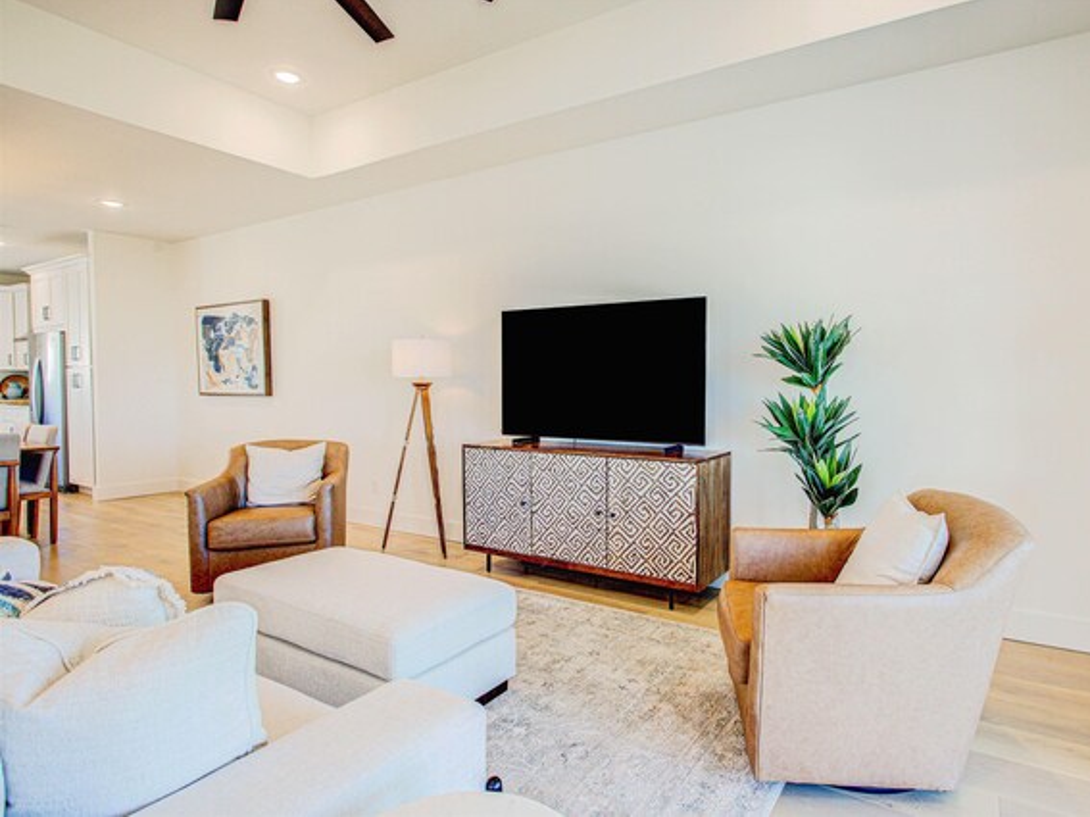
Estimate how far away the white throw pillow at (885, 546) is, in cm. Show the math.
Opposite edges: (835, 583), (944, 514)
Actual span ≈ 40.2 cm
Span in the image = √((944 − 835)² + (583 − 514)²) = 129 px
Focal length ≈ 630 px
Depth = focal length × actual span / span in the image = 630 × 40.2 / 129 = 196.3 cm
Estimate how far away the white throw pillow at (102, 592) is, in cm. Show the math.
Opposite edges: (31, 602), (186, 611)
Actual span ≈ 29.4 cm
Span in the image = √((186 − 31)² + (611 − 602)²) = 155 px
Depth = focal length × actual span / span in the image = 630 × 29.4 / 155 = 119.5 cm
